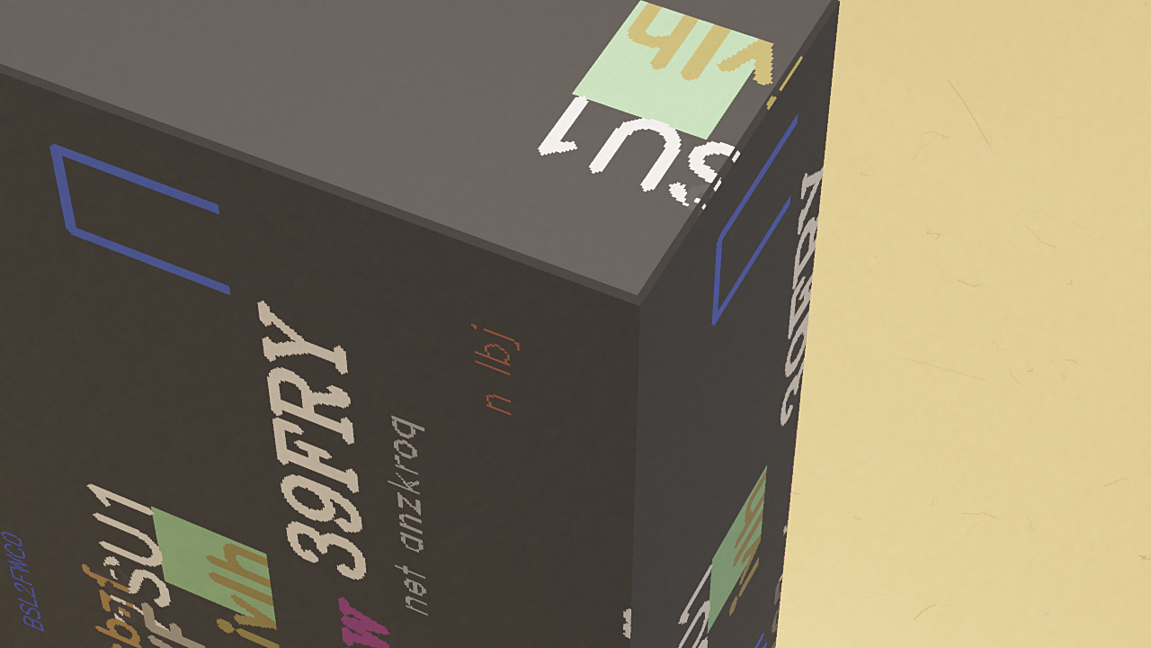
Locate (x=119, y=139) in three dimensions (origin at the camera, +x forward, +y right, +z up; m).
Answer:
(0.347, -0.060, 0.024)

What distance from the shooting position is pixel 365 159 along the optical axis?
33.7 cm

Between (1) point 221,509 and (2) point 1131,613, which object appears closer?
(1) point 221,509

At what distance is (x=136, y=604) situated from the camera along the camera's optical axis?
0.433 m

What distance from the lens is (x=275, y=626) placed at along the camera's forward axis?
1.366 feet

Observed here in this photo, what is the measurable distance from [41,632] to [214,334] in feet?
0.359

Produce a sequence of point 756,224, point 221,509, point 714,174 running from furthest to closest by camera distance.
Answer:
1. point 221,509
2. point 756,224
3. point 714,174

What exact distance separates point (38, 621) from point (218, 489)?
7.4cm

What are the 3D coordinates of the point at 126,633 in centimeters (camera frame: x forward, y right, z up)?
(44.1, -7.5, -5.1)

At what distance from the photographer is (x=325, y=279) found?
347 mm

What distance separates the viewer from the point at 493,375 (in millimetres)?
345

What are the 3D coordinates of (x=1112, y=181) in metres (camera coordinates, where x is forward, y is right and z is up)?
(0.642, 0.130, 0.035)

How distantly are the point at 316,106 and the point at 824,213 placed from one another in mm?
305

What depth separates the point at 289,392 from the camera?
36.9 cm

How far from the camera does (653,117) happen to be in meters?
0.342

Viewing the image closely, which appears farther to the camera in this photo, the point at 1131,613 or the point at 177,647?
the point at 1131,613

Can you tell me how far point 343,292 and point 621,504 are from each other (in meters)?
0.046

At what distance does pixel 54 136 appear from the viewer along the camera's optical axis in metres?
0.353

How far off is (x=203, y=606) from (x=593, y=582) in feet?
0.274

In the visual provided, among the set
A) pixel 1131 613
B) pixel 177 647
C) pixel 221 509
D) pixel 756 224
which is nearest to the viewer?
pixel 756 224

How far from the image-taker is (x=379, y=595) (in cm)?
39.6

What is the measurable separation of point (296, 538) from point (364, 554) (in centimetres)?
1.2

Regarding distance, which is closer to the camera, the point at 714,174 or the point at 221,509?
the point at 714,174
